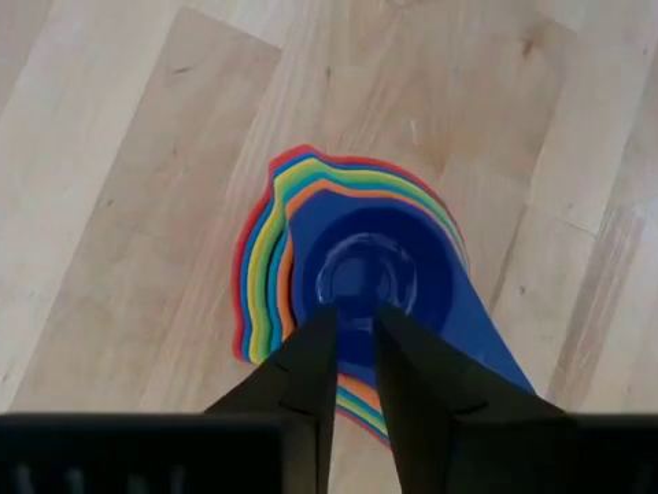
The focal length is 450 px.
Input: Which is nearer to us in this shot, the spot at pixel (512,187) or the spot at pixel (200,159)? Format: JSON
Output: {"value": "spot at pixel (200,159)"}
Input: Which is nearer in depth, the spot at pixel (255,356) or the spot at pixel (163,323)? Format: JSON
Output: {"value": "spot at pixel (255,356)"}
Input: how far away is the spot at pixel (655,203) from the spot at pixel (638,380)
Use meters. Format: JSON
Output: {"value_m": 0.097}
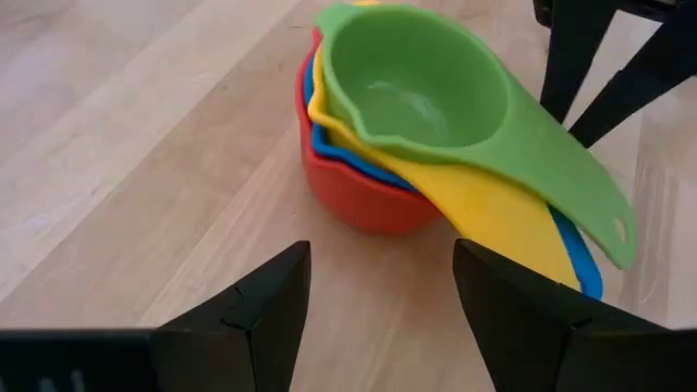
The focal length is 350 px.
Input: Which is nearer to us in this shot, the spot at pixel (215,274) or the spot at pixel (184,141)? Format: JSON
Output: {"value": "spot at pixel (215,274)"}
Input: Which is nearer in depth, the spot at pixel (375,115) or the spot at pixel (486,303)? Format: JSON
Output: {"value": "spot at pixel (486,303)"}
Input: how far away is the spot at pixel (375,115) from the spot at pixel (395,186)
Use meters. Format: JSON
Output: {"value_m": 0.042}
